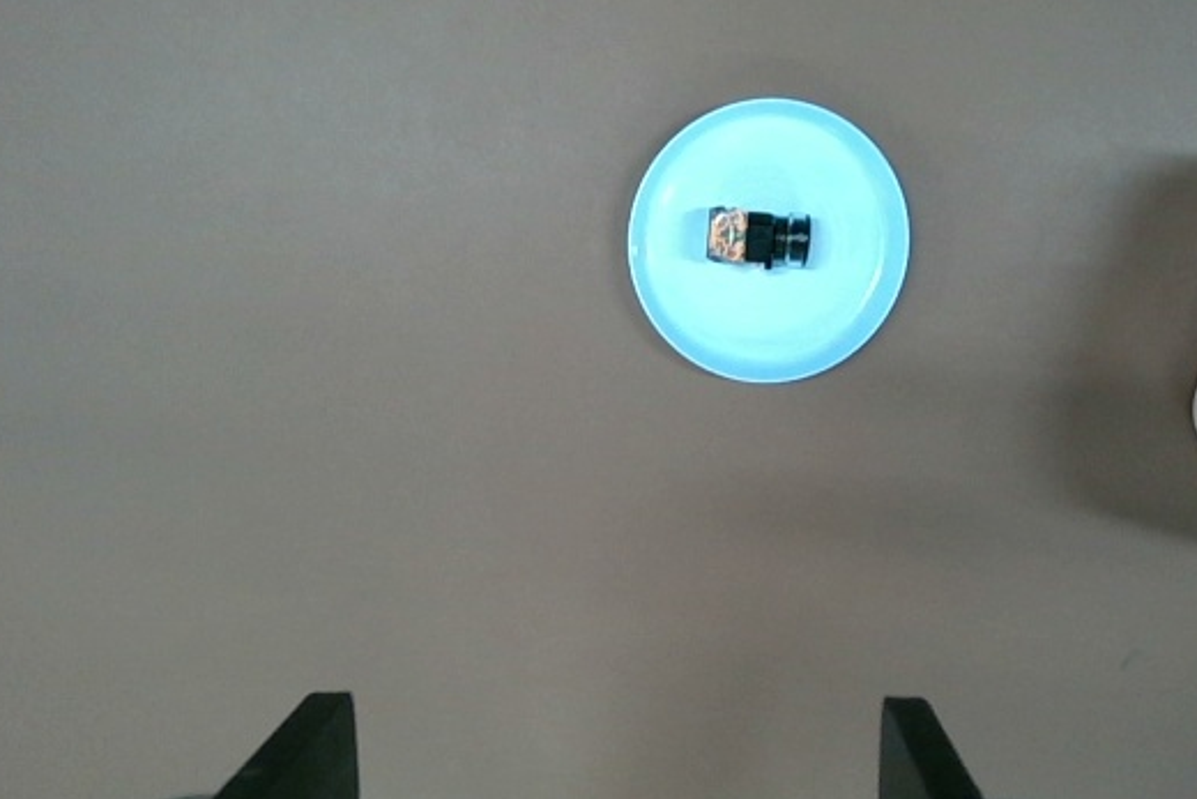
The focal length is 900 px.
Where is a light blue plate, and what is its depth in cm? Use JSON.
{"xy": [769, 323], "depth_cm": 61.3}
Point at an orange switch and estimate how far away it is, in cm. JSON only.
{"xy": [756, 236], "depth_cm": 57.5}
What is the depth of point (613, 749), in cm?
68.3
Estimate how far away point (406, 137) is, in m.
0.597
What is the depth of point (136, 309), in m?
0.622
